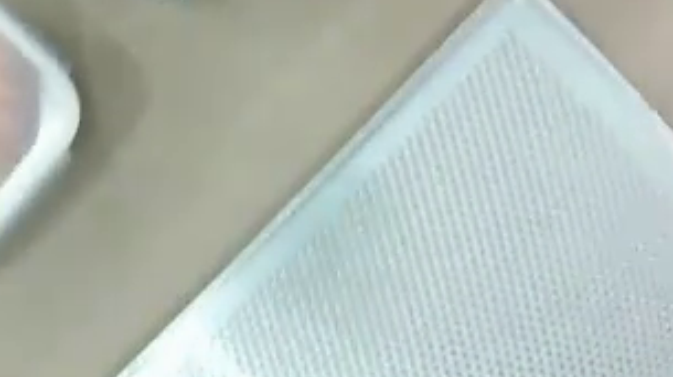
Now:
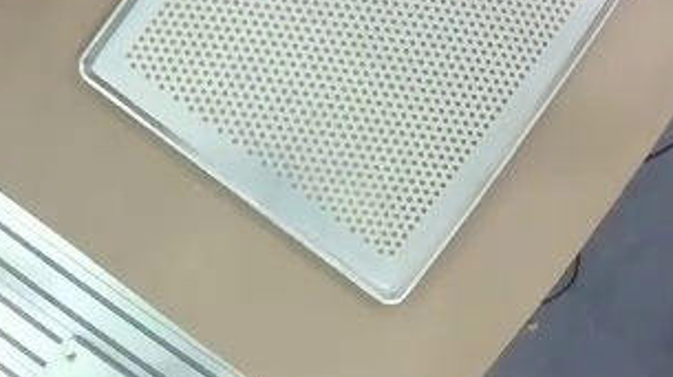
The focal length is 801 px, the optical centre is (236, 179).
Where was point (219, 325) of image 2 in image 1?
out of view
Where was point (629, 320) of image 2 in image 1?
out of view
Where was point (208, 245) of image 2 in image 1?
out of view
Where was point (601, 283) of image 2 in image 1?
out of view
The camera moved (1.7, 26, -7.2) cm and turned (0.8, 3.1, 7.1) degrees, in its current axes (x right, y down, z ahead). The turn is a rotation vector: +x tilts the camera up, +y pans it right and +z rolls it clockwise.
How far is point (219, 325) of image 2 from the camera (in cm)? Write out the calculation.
Same point in image 1: out of view, so can't triangulate
Estimated depth ≈ 61.4 cm
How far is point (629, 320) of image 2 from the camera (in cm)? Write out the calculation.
Same point in image 1: out of view, so can't triangulate
Estimated depth ≈ 148.5 cm
